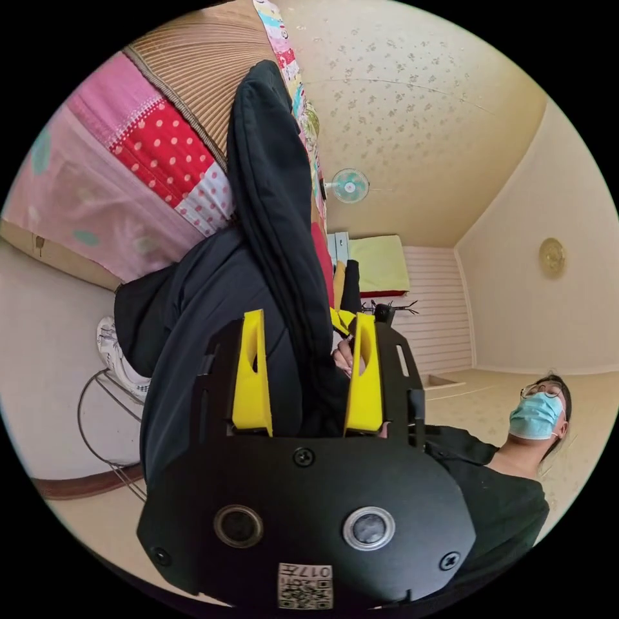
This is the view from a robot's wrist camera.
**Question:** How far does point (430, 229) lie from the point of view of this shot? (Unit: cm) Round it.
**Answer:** Approximately 272 cm.

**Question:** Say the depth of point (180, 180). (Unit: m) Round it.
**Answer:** Looks like 0.15 m.

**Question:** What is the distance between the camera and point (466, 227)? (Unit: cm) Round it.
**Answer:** I'd say 243 cm.

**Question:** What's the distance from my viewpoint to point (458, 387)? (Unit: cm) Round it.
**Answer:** I'd say 173 cm.

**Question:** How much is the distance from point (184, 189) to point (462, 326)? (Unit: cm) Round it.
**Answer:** Roughly 426 cm.

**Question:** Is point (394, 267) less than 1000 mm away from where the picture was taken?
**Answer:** no

